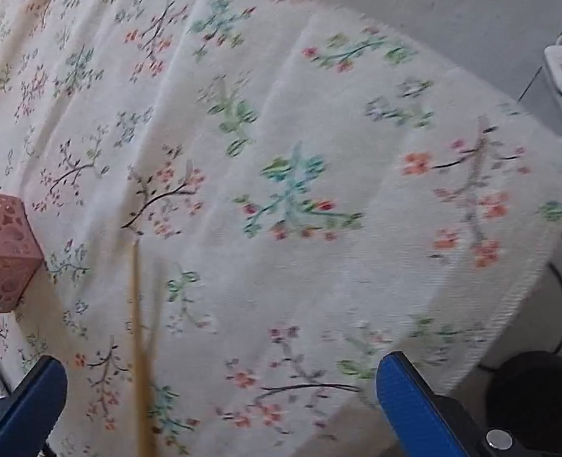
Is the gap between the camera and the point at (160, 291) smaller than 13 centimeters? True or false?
False

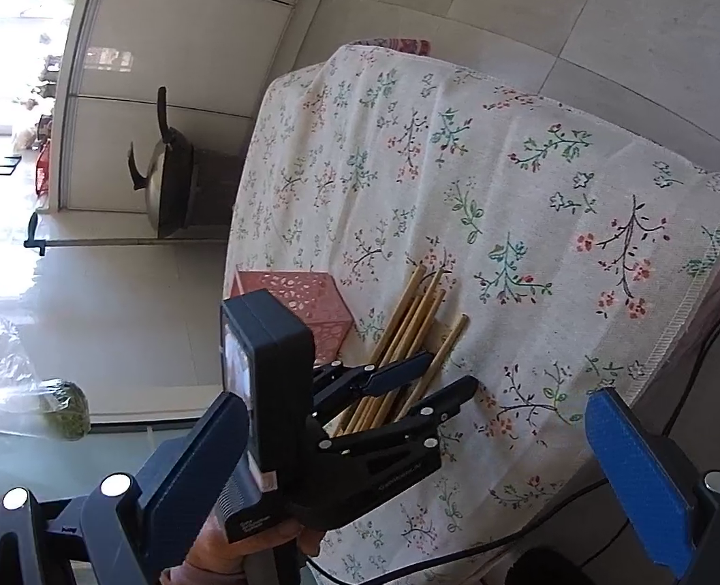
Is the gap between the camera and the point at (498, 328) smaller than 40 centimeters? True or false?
True

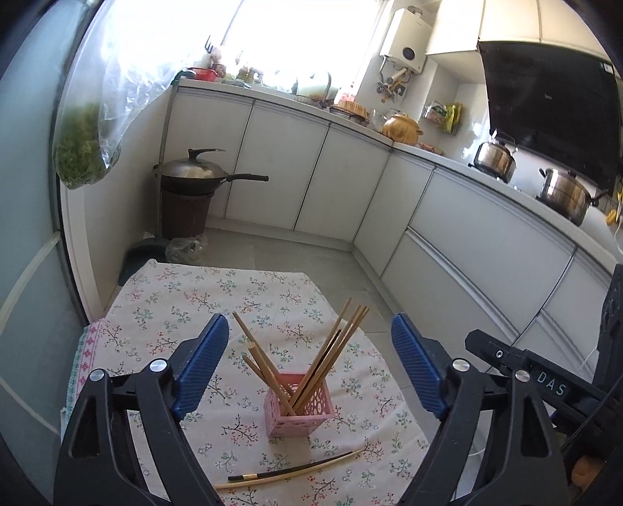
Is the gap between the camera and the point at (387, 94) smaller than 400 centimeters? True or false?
True

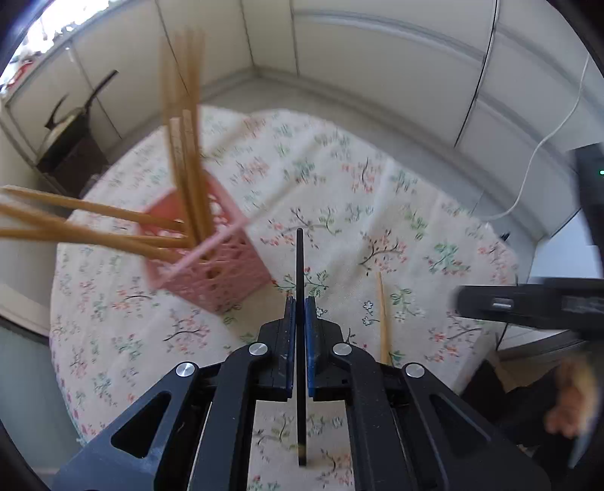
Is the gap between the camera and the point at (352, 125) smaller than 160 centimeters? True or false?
True

